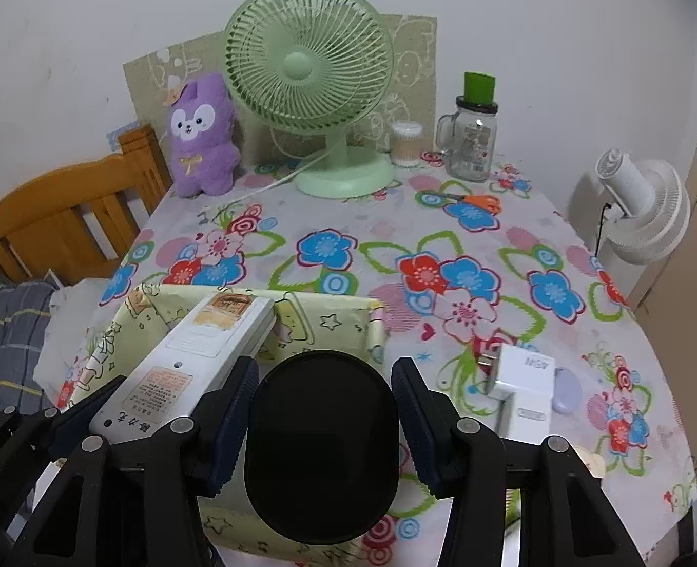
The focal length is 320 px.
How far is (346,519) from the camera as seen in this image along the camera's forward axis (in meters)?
0.08

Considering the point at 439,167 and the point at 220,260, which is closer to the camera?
the point at 220,260

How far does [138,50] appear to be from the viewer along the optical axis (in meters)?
0.37

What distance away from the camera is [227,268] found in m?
0.37

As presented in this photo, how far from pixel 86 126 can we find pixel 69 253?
1.252ft

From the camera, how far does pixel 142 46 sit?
36.8 centimetres

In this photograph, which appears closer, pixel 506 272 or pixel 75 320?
pixel 506 272

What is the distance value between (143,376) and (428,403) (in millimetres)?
121

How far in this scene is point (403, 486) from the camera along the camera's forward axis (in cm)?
19.5

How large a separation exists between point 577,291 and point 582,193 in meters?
0.58

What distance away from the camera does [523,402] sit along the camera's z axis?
21.0 cm

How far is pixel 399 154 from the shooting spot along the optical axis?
1.748 feet

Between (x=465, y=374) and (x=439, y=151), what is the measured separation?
490 millimetres

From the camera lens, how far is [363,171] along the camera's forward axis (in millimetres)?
485

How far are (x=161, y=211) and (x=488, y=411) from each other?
573 mm

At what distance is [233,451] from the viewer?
0.08 m

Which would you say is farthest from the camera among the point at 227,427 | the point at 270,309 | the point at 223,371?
the point at 270,309

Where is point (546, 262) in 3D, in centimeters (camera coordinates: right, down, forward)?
(26.0, -2.8, 35.4)

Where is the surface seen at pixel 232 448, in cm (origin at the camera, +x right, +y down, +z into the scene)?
(-3.3, 4.8, 7.8)

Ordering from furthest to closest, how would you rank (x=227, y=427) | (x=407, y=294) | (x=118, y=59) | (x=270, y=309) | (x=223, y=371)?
(x=118, y=59), (x=407, y=294), (x=270, y=309), (x=223, y=371), (x=227, y=427)

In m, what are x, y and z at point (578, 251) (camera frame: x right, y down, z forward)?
(0.336, -0.046, 0.368)

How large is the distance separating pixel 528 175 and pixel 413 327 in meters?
0.59

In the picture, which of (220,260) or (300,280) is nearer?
(300,280)
